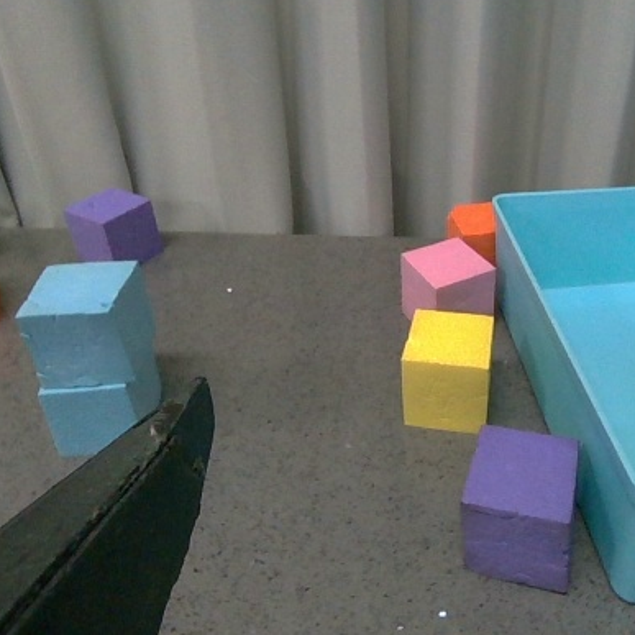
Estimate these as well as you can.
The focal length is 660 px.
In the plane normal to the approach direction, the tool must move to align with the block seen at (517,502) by 4.6 centimeters to the right and 22.0 centimeters down.
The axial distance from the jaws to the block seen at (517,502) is 15.7 centimeters.
